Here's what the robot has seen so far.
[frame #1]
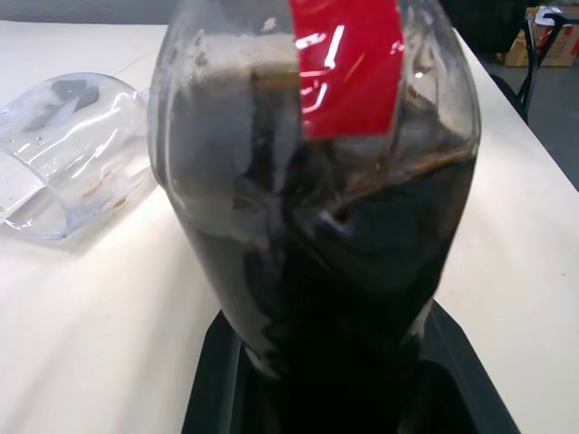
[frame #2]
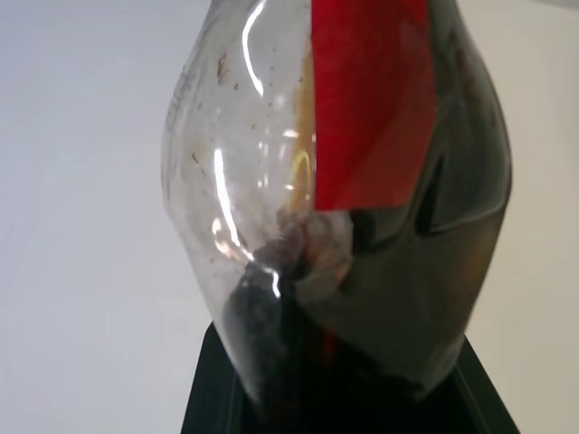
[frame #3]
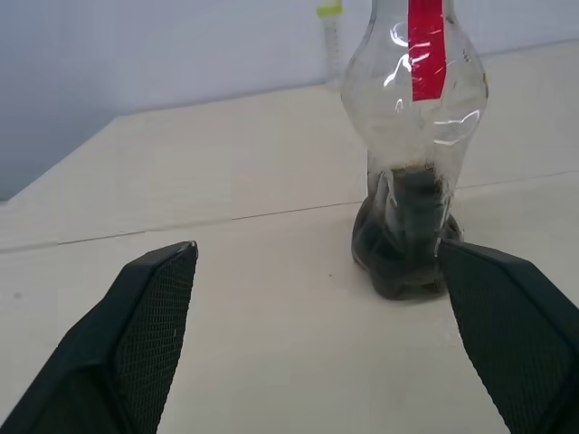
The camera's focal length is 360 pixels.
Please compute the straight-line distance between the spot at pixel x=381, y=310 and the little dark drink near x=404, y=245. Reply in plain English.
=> 3.8 cm
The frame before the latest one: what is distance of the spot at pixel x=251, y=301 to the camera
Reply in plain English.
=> 5.2 cm from the camera.
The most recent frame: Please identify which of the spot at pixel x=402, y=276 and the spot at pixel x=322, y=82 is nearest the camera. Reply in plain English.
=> The spot at pixel x=402, y=276, it seems.
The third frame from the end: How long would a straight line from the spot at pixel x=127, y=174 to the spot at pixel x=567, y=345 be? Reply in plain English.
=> 21.5 cm
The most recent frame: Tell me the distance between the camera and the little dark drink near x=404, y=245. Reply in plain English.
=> Estimated at 18.8 cm.
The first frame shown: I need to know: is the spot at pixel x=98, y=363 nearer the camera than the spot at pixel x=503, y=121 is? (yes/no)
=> Yes
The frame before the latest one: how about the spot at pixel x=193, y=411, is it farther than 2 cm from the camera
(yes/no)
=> Yes
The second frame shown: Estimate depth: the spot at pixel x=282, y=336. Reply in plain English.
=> 4.8 cm from the camera.
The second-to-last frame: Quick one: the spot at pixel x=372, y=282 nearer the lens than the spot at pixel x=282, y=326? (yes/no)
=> No
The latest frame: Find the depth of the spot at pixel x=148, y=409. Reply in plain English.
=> 6.8 cm from the camera.
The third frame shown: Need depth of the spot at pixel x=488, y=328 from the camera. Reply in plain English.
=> It's roughly 7.7 cm from the lens.
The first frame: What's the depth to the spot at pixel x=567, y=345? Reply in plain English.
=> Close to 13.2 cm.
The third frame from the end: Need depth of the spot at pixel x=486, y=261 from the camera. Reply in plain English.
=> It's about 16.4 cm away.
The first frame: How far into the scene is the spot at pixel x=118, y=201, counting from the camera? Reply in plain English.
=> Roughly 19.5 cm from the viewpoint.
